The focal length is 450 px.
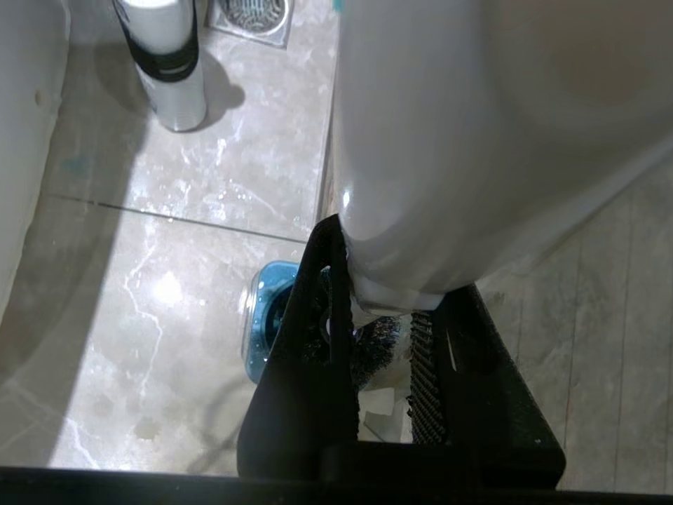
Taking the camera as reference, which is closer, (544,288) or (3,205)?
(3,205)

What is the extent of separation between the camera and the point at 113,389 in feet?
1.603

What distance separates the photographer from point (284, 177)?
546mm

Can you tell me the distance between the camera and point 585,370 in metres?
0.600

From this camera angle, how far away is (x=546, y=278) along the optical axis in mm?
608

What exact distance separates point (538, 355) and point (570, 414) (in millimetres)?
87

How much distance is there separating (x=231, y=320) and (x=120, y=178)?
0.204 metres

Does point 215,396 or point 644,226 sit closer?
point 215,396

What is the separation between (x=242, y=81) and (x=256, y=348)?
347 mm

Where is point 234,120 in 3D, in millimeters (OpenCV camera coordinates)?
(-123, -158, 544)

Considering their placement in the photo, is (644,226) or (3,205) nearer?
(3,205)

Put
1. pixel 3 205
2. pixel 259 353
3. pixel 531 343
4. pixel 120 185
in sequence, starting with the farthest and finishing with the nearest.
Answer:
pixel 531 343 → pixel 120 185 → pixel 3 205 → pixel 259 353

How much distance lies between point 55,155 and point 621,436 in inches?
30.75

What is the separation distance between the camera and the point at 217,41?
554mm

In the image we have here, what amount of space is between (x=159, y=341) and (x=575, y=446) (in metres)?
0.537

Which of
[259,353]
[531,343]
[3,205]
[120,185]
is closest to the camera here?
[259,353]

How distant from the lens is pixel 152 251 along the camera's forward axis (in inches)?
20.05

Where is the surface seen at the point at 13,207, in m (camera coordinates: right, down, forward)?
(-0.328, -0.045, 0.456)

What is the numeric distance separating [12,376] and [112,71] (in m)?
0.355

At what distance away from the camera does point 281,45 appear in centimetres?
56.7

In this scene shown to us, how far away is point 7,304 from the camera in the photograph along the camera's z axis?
47.4 cm

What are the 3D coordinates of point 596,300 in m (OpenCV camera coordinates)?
(0.354, 0.065, 0.619)

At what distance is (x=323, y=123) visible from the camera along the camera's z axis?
0.561 meters
